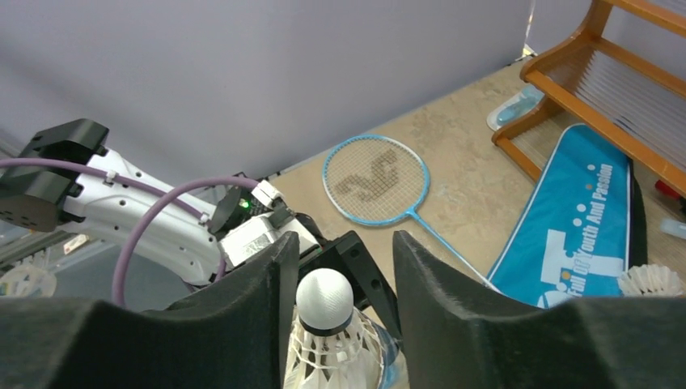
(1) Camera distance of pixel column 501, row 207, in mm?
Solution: 626mm
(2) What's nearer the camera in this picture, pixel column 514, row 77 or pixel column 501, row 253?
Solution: pixel column 501, row 253
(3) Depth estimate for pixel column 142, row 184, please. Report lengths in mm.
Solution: 358mm
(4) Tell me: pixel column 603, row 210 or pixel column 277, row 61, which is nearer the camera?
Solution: pixel column 603, row 210
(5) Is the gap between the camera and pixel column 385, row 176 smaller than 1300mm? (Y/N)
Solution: Y
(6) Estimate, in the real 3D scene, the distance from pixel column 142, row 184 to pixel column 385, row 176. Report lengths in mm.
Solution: 459mm
